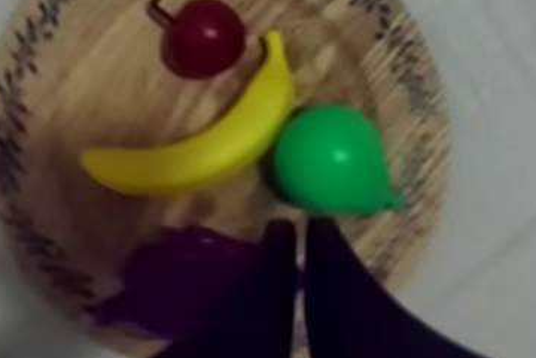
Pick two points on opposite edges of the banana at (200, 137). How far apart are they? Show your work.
Actual span ≈ 13.3 cm
Opposite edges: (117, 190), (291, 80)
Apparent span = sqrt((291 - 117)^2 + (190 - 80)^2) = 206 px
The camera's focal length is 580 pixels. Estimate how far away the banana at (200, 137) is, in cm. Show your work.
Distance from the camera = focal length * actual span / apparent span = 580 * 13.3 / 206 = 37.4 cm
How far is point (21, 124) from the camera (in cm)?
36.1
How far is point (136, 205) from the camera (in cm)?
37.9
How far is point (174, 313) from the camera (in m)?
0.351
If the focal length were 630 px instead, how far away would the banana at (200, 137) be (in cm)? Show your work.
Distance from the camera = focal length * actual span / apparent span = 630 * 13.3 / 206 = 40.7 cm
